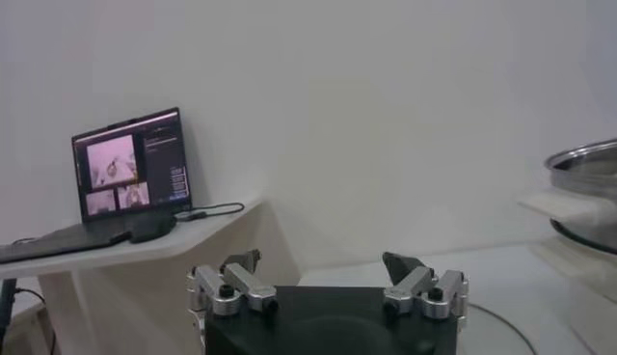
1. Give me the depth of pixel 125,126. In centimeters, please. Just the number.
88
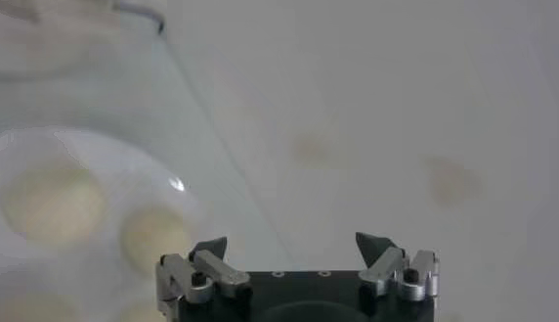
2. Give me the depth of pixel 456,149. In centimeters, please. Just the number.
46
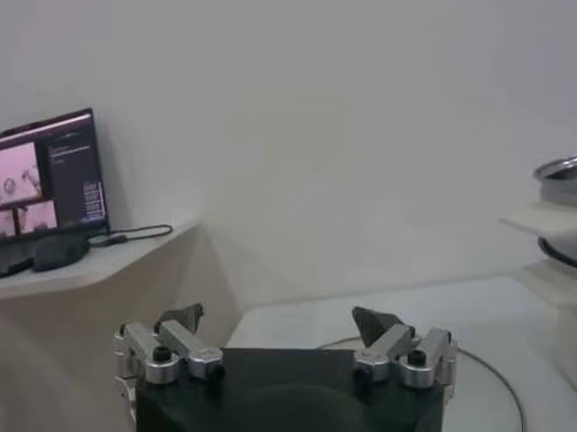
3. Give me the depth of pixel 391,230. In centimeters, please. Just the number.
73
